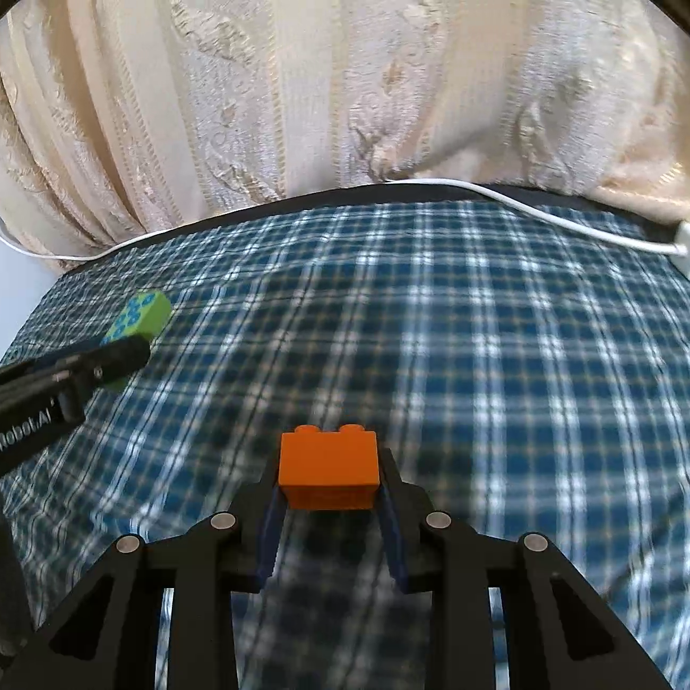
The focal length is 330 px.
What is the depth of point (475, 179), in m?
0.26
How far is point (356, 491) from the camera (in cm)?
9.5
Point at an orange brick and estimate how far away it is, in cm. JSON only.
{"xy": [327, 470], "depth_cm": 9.4}
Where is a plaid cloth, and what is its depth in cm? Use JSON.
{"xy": [545, 377], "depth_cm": 13.7}
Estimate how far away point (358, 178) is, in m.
0.30
